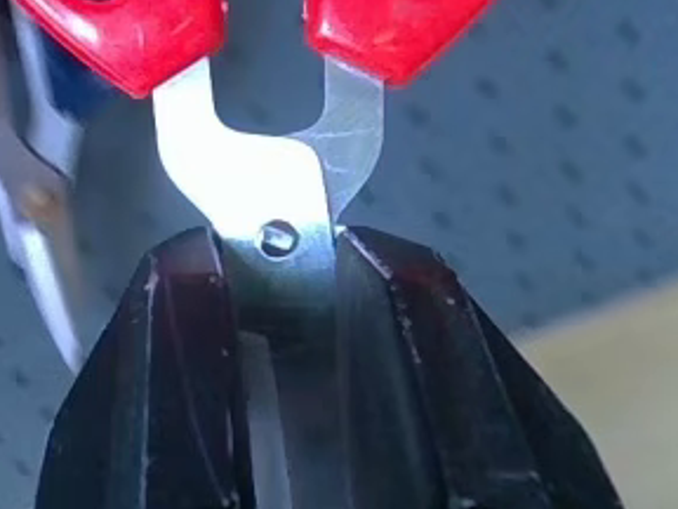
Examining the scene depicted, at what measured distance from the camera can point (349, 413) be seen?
0.313 feet

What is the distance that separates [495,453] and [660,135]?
288 mm

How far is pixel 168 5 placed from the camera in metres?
0.094

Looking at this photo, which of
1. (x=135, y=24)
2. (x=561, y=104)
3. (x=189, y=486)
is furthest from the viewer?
(x=561, y=104)

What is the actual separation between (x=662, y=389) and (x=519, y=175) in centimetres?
10.4

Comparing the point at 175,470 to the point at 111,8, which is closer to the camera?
the point at 175,470

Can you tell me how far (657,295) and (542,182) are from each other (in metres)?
0.094

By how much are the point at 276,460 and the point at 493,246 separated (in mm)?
256

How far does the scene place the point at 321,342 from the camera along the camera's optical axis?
0.330 feet

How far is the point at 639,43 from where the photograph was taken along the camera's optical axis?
30.7 cm

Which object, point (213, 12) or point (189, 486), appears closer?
point (189, 486)

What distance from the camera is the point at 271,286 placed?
99 mm

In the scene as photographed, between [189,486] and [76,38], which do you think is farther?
[76,38]

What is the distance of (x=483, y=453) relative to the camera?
0.071 metres

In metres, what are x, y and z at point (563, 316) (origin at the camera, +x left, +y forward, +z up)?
(-0.087, 0.387, -0.024)

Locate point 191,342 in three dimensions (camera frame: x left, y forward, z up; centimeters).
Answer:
(1.2, 7.7, -0.7)

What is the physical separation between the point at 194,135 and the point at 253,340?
2.3 centimetres

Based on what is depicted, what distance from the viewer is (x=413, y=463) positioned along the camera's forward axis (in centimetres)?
7.2

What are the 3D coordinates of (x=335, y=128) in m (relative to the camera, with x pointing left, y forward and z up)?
(0.001, 0.100, 0.013)

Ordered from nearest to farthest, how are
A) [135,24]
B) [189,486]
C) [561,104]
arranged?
1. [189,486]
2. [135,24]
3. [561,104]

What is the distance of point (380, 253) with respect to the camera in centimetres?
9.2

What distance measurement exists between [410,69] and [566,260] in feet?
0.905

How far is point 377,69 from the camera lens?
99 millimetres
